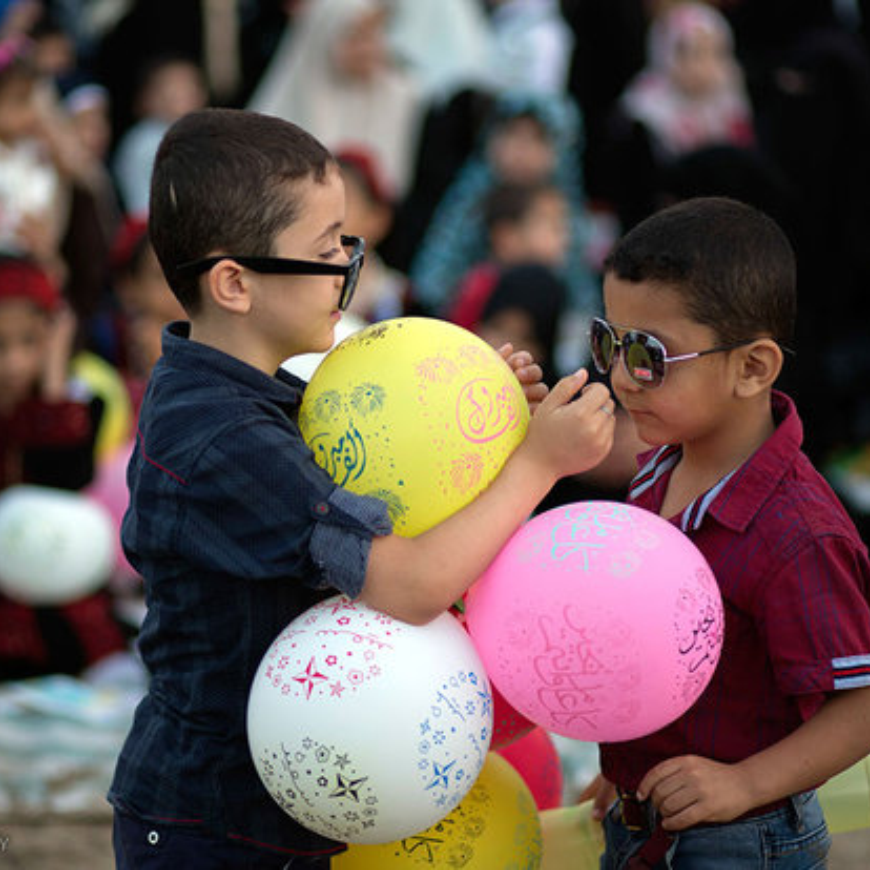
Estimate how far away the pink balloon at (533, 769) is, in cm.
249.8
